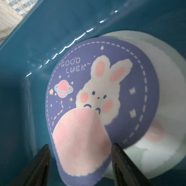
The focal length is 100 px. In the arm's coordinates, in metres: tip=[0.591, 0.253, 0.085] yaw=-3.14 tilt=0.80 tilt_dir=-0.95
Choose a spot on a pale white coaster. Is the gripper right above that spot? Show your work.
Pale white coaster: pixel (175, 96)
Where the gripper would land: (100, 139)
Error right in the image: about 0.080 m
Error up in the image: about 0.049 m
Image right, in the arm's axes = (cos(yaw), sin(yaw)) = (cos(-3.14), sin(-3.14)) = (-1.000, -0.002)
Image up, in the arm's axes = (-sin(yaw), cos(yaw)) = (0.002, -1.000)
Move = error right * image right + error up * image up = 0.080 * (-1.000, -0.002) + 0.049 * (0.002, -1.000) = (-0.080, -0.049) m
Target = tip + move = (0.591, 0.253) + (-0.080, -0.049) = (0.511, 0.204) m
Length of the move = sqrt((-0.080)^2 + (-0.049)^2) = 0.094 m
Lined up (within 0.02 m)? 0.094 >= 0.02, so no
